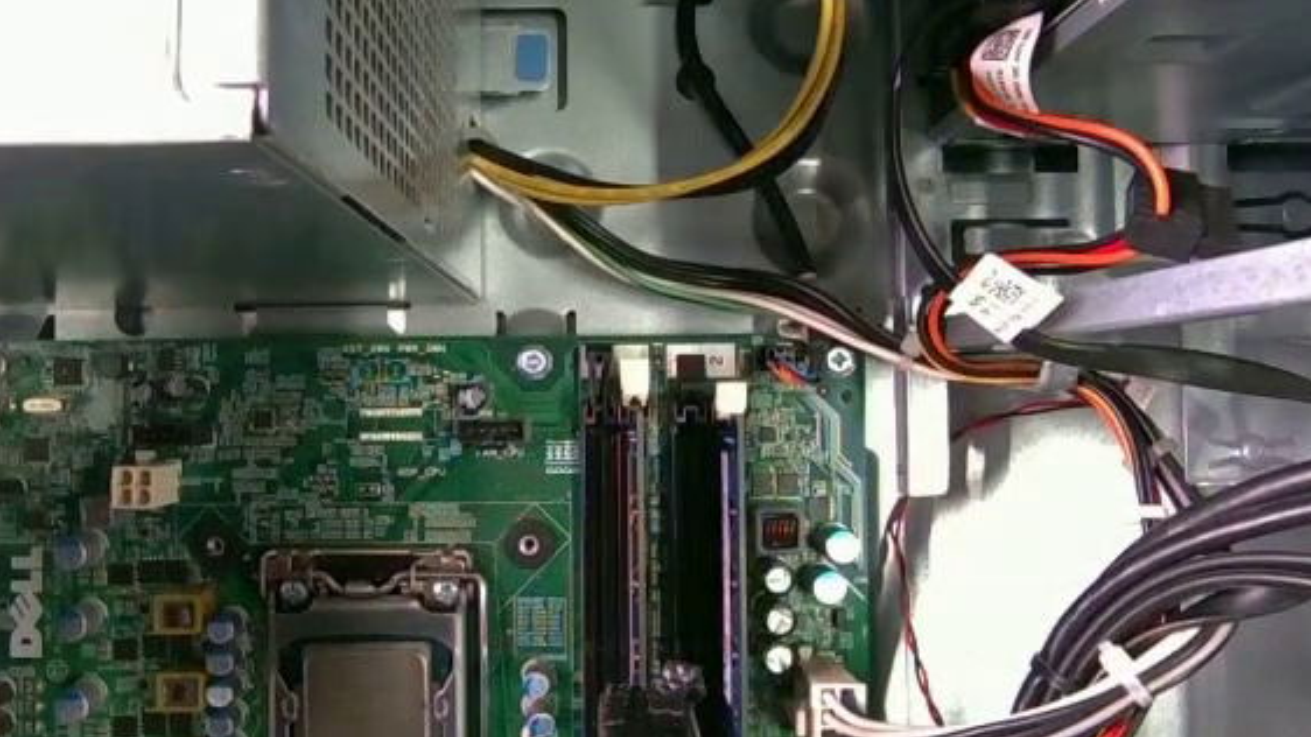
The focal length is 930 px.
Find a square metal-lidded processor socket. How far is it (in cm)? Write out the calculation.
Location: (367, 691)
Edge pixels: (302, 712), (430, 712)
Apparent size = 430 - 302 = 128 px
True size ≈ 3.0 cm
Depth = focal length · true size / apparent size = 930 · 3.0 / 128 = 21.8 cm
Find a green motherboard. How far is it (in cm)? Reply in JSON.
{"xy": [206, 598], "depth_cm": 21.6}
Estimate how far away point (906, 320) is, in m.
0.226
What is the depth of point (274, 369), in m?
0.222
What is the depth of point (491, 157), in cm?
20.8
